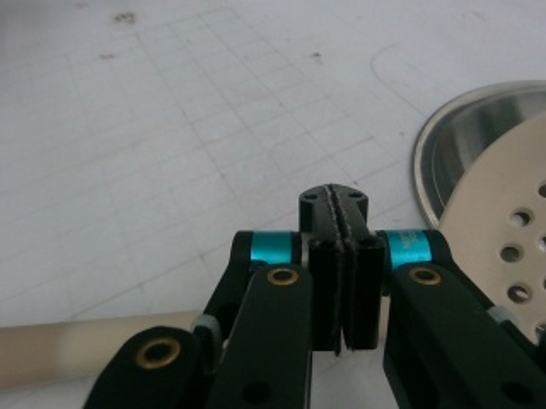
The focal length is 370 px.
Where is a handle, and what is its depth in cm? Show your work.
Position in the image: (33, 358)
Edges: (61, 323), (66, 379)
Apparent span = √((66 - 61)² + (379 - 323)²) = 56 px
Physical span ≈ 1.7 cm
Distance from the camera = focal length × physical span / apparent span = 370 × 1.7 / 56 = 11.2 cm
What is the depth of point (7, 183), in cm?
17.0
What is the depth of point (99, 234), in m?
0.148
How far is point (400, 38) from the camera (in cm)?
23.5
